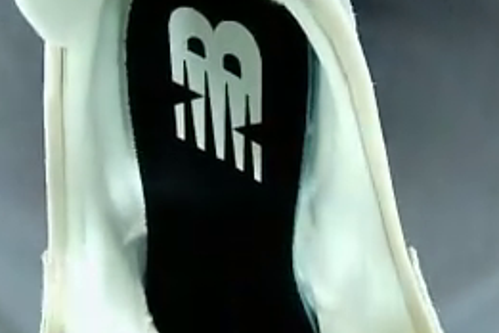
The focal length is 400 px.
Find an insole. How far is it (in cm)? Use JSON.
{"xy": [216, 54], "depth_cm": 11.9}
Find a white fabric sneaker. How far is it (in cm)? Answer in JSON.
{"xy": [167, 142], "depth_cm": 13.6}
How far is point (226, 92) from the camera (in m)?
0.125
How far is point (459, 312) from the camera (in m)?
0.196
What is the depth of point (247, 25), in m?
0.113
